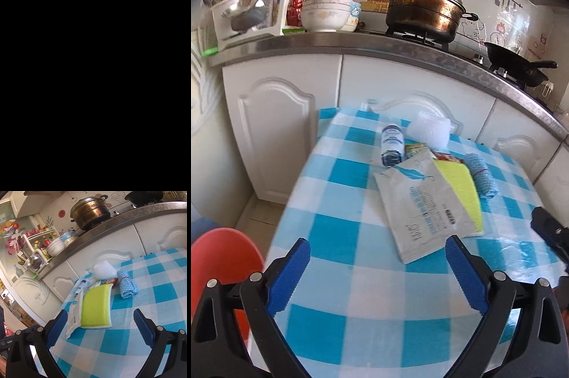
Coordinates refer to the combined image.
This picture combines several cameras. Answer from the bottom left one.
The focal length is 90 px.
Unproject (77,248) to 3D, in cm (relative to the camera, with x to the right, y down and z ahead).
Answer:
(-8.5, -18.1, 42.4)

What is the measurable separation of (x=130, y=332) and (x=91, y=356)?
0.096 m

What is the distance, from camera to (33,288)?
2.366 ft

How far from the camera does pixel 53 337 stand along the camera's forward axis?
7.1cm

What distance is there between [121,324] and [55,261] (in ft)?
1.689

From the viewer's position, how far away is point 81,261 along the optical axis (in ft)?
1.586

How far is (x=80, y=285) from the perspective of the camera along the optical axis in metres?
0.350

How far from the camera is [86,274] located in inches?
21.05

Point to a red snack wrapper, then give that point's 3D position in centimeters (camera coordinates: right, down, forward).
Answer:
[110, 281], at (5.6, -1.1, 28.7)

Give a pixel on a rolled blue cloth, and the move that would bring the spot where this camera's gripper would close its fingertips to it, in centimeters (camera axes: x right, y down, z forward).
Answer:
(127,284), offset (7.0, -3.9, 7.7)

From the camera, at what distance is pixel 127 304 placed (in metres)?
0.204

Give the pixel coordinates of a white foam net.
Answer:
[104, 269]

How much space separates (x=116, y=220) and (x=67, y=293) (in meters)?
0.632

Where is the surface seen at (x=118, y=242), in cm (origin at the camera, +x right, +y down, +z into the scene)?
(10.7, -18.8, 35.5)

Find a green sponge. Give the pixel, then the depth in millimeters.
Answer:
(96, 306), 213 millimeters

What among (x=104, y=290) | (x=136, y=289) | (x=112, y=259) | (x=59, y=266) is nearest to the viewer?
(x=136, y=289)

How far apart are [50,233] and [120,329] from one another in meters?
0.939

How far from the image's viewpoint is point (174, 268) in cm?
18.5

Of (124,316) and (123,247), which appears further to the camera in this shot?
(123,247)

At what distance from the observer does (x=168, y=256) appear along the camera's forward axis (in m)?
0.236

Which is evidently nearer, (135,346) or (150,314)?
(135,346)
